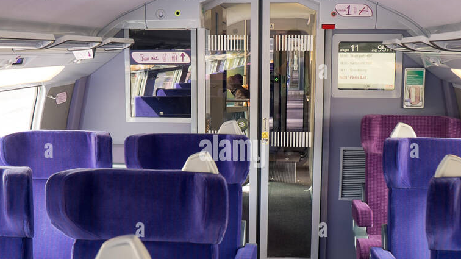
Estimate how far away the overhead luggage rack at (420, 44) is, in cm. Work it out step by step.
Edge pixels: (401, 39), (440, 51)
Physical span ≈ 31.3 cm
Span in the image = √((440 - 401)² + (51 - 39)²) = 41 px
Focal length ≈ 570 px
Distance = focal length × physical span / span in the image = 570 × 31.3 / 41 = 435.1 cm
